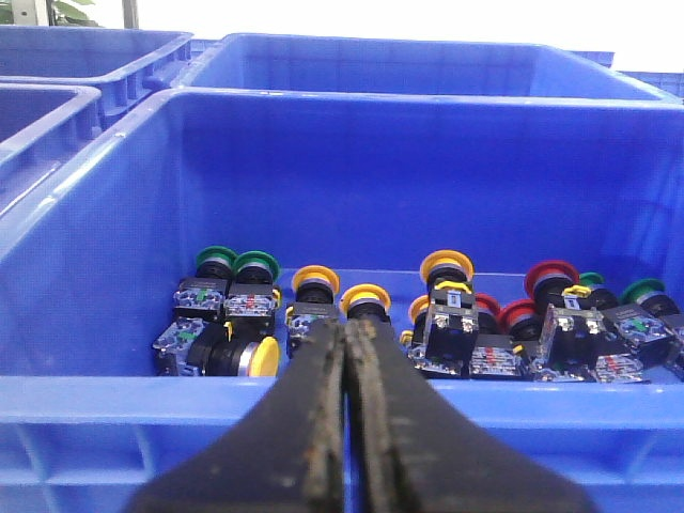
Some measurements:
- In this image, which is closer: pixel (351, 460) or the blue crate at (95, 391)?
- pixel (351, 460)
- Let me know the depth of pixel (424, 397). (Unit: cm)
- 8.0cm
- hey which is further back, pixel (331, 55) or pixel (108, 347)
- pixel (331, 55)
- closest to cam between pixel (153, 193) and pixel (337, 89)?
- pixel (153, 193)
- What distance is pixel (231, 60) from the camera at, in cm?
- 60.6cm
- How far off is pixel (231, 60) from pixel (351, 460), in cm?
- 56.4cm
